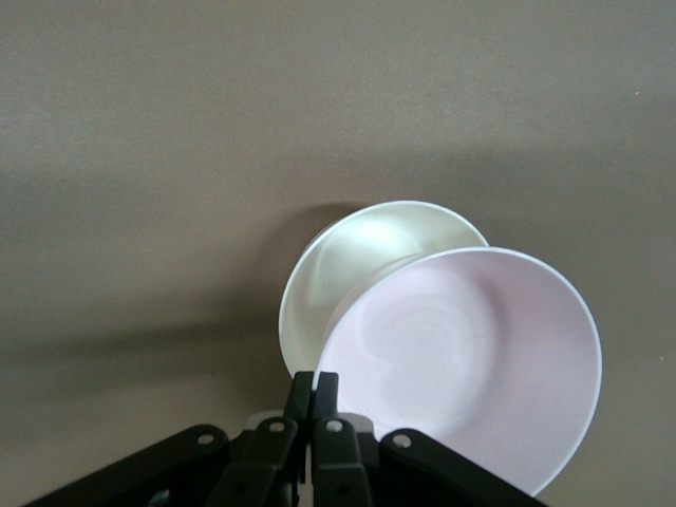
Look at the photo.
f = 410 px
- How far into the scene is the pink bowl at 465,360, counting from the camera?
(A) 3.8 in
(B) 7.8 in
- B
- Order the white bowl at 349,265 and the spot at pixel 544,333 by distance to the camera: which is closest?
(A) the white bowl at 349,265
(B) the spot at pixel 544,333
- B
- Q: distance between the white bowl at 349,265 and the pink bowl at 465,360?
(A) 3.1 in
(B) 5.6 in
- A
- Quick one: depth of the spot at pixel 263,192?
(A) 8.6 in
(B) 17.8 in
(C) 76.5 in
(D) 36.9 in
- A
- How far into the scene is the spot at pixel 581,329, counting from the camera?
(A) 11.6 in
(B) 3.8 in
(C) 6.6 in
(D) 20.4 in
- C
- How far into the scene is the spot at pixel 167,203, counting from the camera?
(A) 17.2 in
(B) 8.2 in
(C) 36.2 in
(D) 3.9 in
- B
